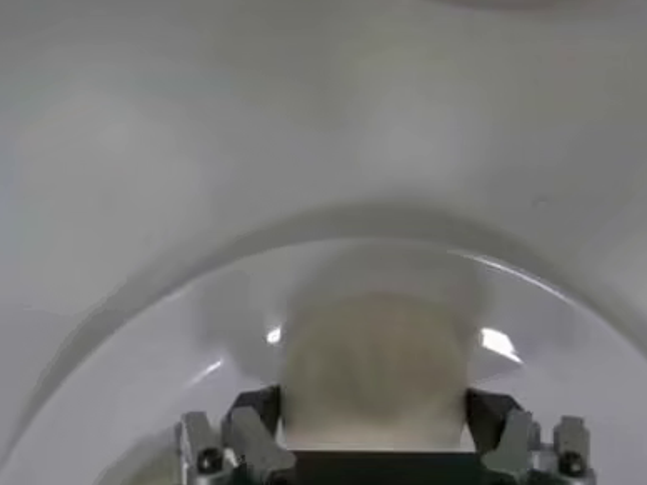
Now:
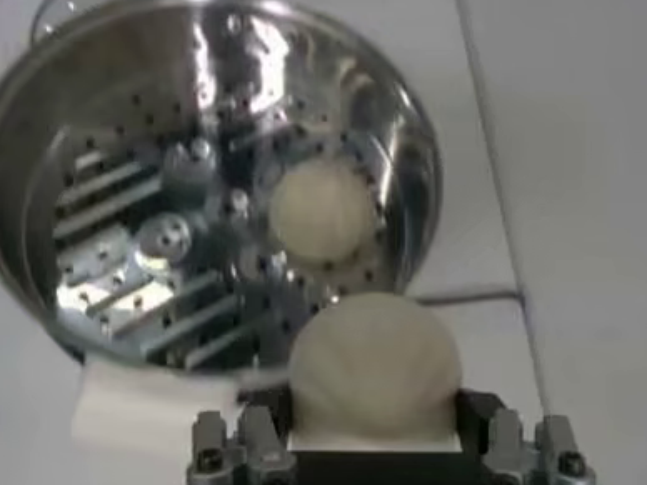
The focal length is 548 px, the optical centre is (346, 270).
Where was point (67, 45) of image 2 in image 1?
out of view
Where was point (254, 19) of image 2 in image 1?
out of view
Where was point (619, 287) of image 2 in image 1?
out of view
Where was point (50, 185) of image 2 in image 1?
out of view
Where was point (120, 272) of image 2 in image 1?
out of view
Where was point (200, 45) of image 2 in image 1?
out of view
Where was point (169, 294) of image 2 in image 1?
out of view
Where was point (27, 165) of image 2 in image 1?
out of view
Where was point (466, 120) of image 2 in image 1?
out of view
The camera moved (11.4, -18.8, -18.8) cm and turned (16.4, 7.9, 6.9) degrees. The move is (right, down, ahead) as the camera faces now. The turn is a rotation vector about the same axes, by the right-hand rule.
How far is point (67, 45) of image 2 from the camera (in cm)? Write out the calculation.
In image 1: out of view, so can't triangulate
Depth ≈ 38.0 cm
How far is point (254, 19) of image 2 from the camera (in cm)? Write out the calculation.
In image 1: out of view, so can't triangulate
Depth ≈ 42.9 cm
